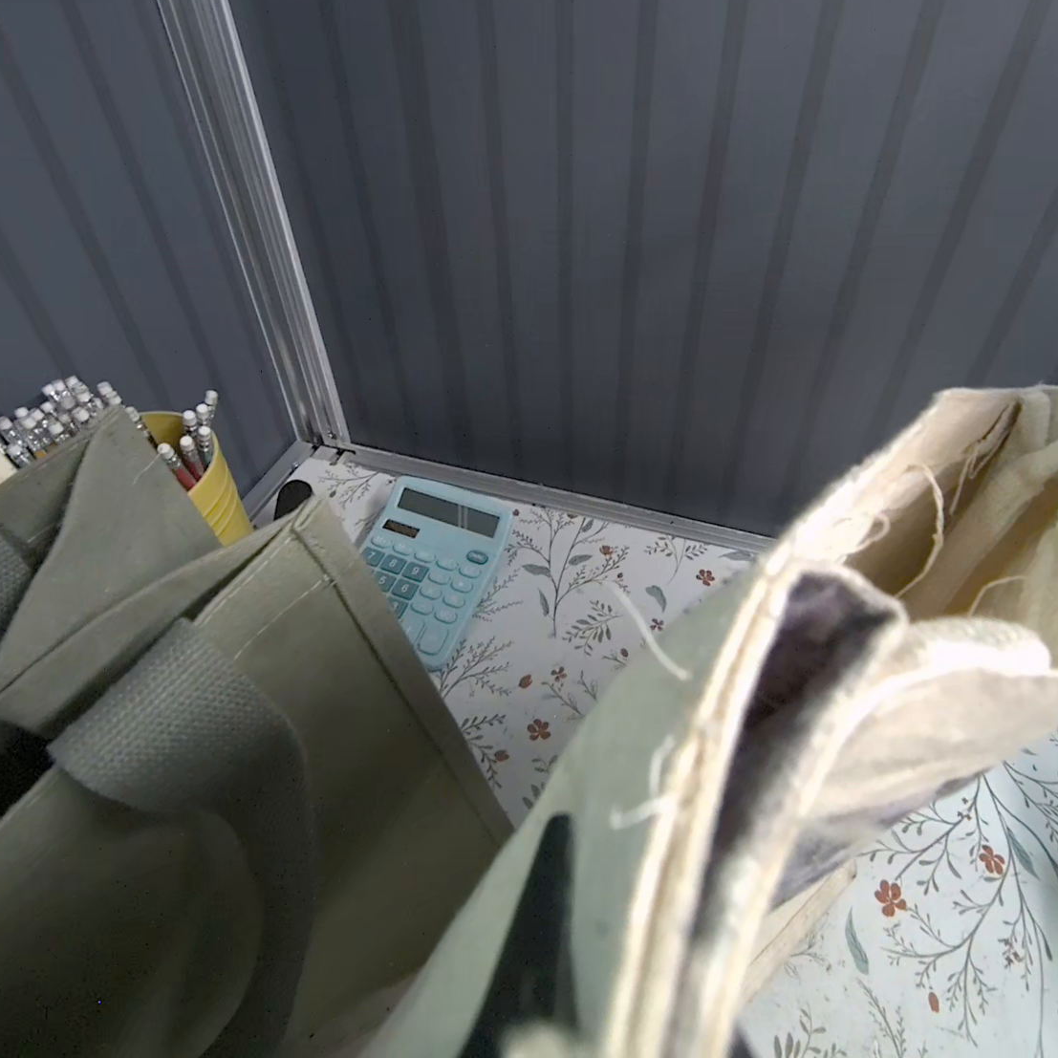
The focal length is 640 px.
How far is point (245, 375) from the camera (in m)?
0.594
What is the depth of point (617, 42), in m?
0.432
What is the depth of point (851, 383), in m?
0.545
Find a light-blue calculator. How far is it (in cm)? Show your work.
Location: (438, 538)
Endpoints: (367, 537), (484, 595)
Size in pixels = sqrt((484 - 367)^2 + (595 - 537)^2) = 131 px
Actual size ≈ 11.7 cm
Distance = focal length * actual size / size in pixels = 640 * 11.7 / 131 = 57.2 cm
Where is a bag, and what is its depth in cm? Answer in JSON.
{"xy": [17, 840], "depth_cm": 15.5}
